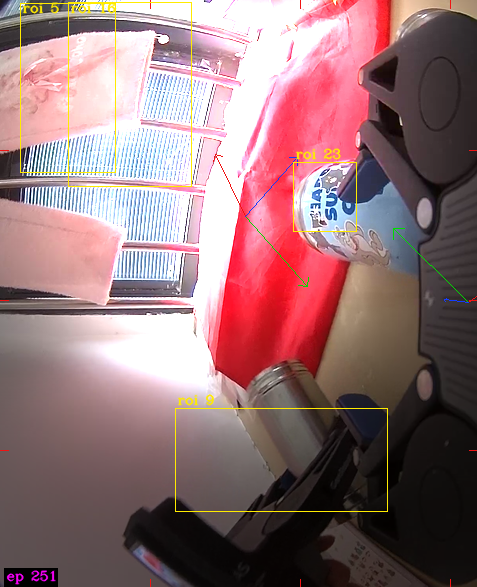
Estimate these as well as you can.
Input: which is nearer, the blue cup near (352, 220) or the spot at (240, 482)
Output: The blue cup near (352, 220).
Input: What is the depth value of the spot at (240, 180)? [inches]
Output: Approx. 16.1 in.
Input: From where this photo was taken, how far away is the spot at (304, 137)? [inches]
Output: Approx. 12.6 in.
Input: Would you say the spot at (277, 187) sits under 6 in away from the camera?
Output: Nope.
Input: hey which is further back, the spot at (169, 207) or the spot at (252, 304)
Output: The spot at (169, 207).
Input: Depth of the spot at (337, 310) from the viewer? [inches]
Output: Approx. 11.4 in.
